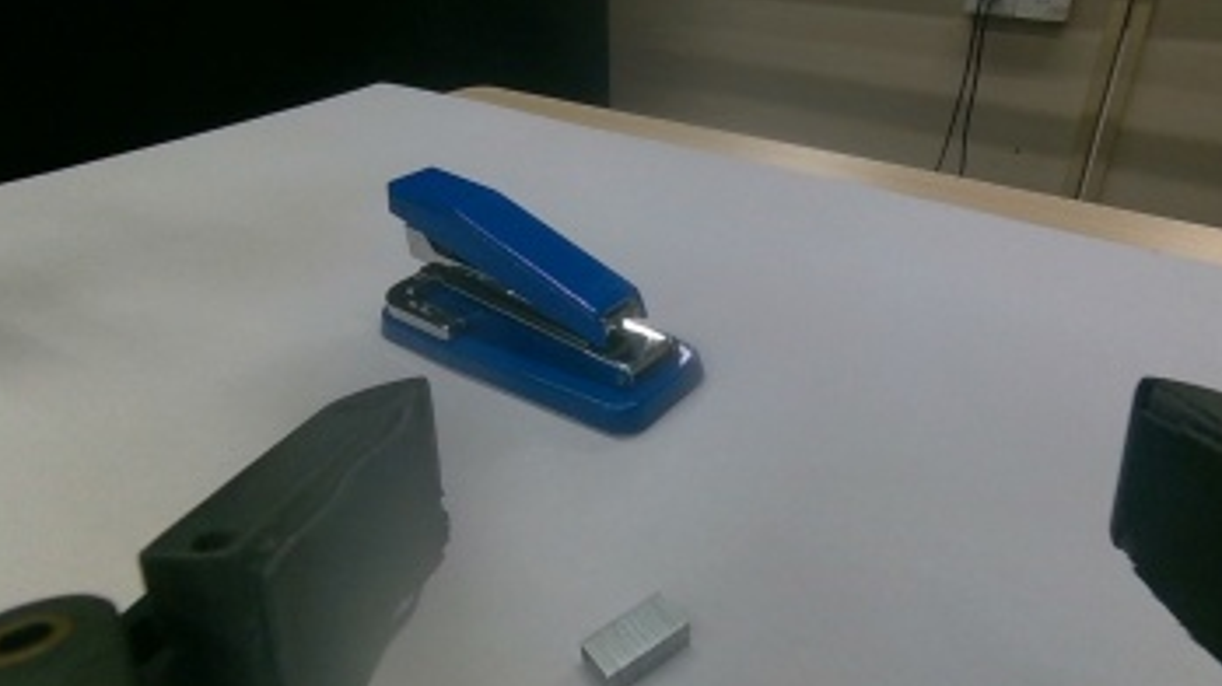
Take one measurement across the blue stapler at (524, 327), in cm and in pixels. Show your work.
Real span ≈ 5.8 cm
Edge pixels: (499, 388), (563, 240)
Apparent span = sqrt((563 - 499)^2 + (388 - 240)^2) = 161 px
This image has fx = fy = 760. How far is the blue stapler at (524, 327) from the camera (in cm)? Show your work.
Depth = focal length * real span / apparent span = 760 * 5.8 / 161 = 27.4 cm
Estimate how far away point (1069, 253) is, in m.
0.363
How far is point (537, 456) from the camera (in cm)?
24.6
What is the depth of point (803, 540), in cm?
21.6
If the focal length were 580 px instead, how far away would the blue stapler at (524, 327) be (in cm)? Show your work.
Depth = focal length * real span / apparent span = 580 * 5.8 / 161 = 20.9 cm
